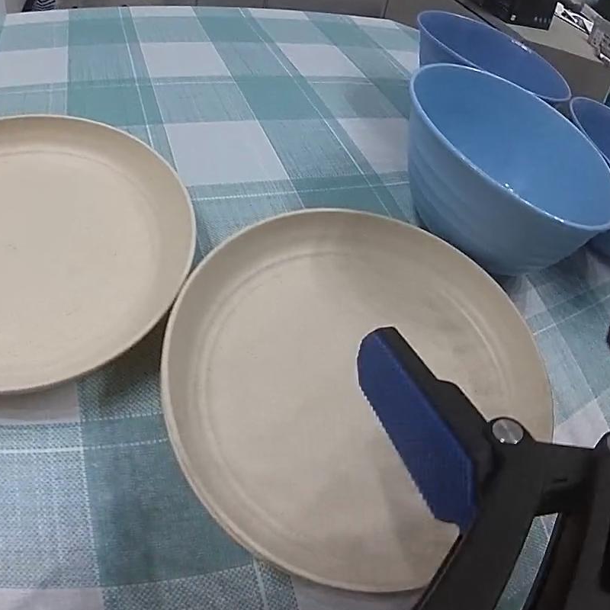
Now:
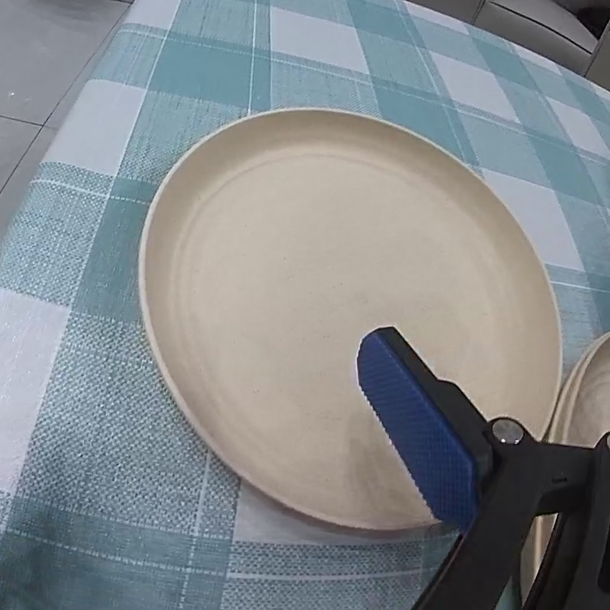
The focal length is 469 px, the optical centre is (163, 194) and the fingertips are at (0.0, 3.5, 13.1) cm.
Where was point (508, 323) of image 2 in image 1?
[158, 236]
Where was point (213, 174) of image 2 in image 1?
out of view
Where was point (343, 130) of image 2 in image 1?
[5, 133]
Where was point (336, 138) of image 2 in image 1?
out of view
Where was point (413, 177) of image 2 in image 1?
[70, 149]
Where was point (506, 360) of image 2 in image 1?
[156, 264]
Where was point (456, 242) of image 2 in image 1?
[108, 188]
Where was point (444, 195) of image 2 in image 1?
[97, 155]
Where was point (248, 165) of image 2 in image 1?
out of view
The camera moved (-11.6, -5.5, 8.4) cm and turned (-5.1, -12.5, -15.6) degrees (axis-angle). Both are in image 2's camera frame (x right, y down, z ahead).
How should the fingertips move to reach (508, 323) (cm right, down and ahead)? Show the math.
Match in image 1: (158, 236)
Lens distortion: too large to triangulate
Depth by eye ≈ 17.4 cm
Right of the camera ≈ 16.6 cm
Down from the camera ≈ 6.2 cm
Offset = (right, down, depth) − fingertips = (16.6, 6.2, 17.4) − (0.0, 3.5, 13.1) = (16.6, 2.7, 4.3) cm
If I closed now, would that point be between the fingertips? no
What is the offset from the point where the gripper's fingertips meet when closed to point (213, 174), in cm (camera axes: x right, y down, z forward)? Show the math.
Match in image 1: out of view, so can't triangulate
Depth by eye ≈ 20.8 cm
Right of the camera = (x − centre x) × depth ÷ focal length = (213 − 163) × 20.8 ÷ 469 = 2.2 cm
Down from the camera = (y − centre y) × depth ÷ focal length = (174 − 194) × 20.8 ÷ 469 = -0.9 cm
Offset = (right, down, depth) − fingertips = (2.2, -0.9, 20.8) − (0.0, 3.5, 13.1) = (2.2, -4.4, 7.7) cm
If I closed now, would that point be between the fingertips? no
